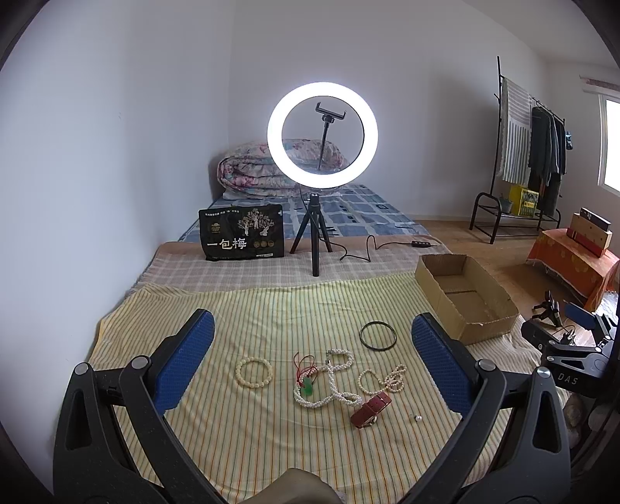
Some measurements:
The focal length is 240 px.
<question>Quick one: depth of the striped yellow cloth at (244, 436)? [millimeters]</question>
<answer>roughly 226 mm</answer>
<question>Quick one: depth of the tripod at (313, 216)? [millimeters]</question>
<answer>roughly 608 mm</answer>
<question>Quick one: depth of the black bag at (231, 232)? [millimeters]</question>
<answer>roughly 629 mm</answer>
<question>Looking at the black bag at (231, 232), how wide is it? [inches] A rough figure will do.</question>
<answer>roughly 6 in</answer>
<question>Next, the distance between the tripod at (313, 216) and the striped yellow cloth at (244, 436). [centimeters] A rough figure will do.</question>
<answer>roughly 51 cm</answer>
